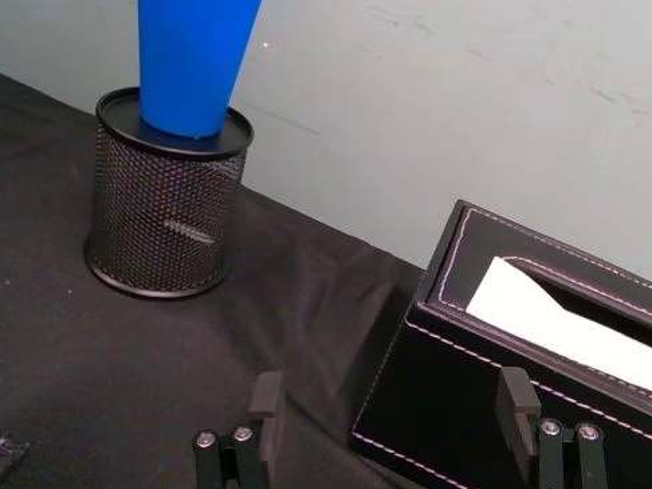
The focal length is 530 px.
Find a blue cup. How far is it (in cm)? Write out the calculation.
Location: (199, 6)
Edge pixels: (140, 33), (240, 63)
Size in pixels = √((240 − 140)² + (63 − 33)²) = 104 px
Physical size ≈ 5.0 cm
Distance from the camera = focal length × physical size / size in pixels = 530 × 5.0 / 104 = 25.5 cm
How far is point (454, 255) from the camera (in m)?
0.264
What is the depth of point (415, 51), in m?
0.653
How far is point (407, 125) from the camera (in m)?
0.692
